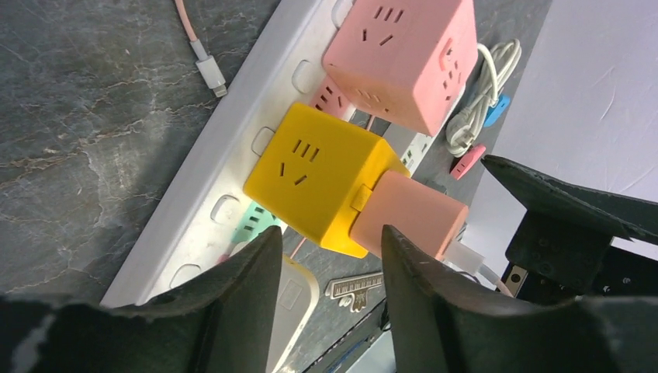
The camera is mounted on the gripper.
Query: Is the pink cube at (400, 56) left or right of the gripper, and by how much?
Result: 3.5 centimetres to the right
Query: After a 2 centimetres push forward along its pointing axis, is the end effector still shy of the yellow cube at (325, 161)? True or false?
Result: true
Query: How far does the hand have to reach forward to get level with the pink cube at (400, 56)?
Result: 7.4 centimetres
